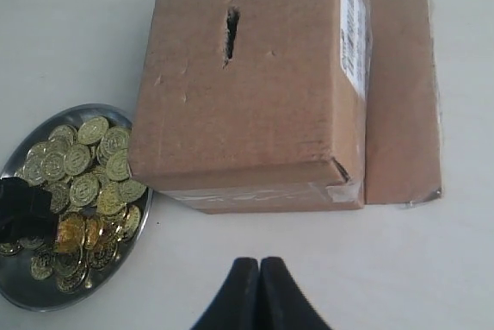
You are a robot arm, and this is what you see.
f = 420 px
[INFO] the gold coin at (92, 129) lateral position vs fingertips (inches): left 6
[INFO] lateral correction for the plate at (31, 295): left
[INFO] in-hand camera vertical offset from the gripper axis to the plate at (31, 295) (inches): down 7
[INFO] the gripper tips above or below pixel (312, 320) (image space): above
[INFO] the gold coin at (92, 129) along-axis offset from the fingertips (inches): 13
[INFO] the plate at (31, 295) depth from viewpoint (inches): 16
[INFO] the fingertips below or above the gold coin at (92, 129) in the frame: below
